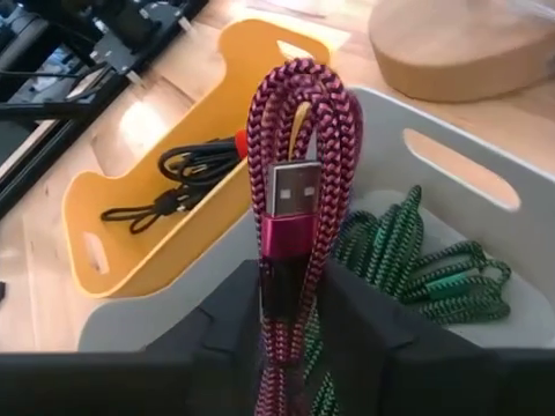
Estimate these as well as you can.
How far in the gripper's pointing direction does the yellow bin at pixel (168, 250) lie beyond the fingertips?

Approximately 8.2 cm.

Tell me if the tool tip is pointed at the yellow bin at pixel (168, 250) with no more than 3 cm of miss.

No.

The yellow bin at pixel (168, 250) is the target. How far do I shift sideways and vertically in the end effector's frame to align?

Left: 5.6 cm; down: 3.4 cm.

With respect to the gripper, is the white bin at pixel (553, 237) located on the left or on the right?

Right.

